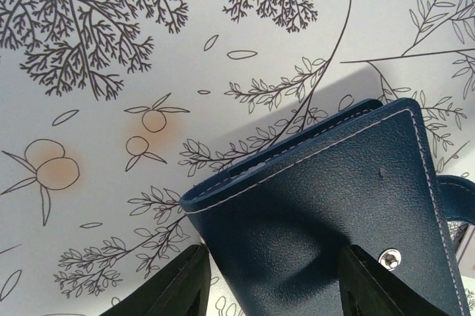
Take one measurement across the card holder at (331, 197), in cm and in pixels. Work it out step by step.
Physical size ≈ 8.8 cm
Opposite edges: (237, 298), (470, 182)
Apparent size = √((470 - 237)² + (298 - 182)²) = 260 px
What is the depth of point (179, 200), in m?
0.09
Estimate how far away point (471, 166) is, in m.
0.12
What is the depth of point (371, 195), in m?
0.09
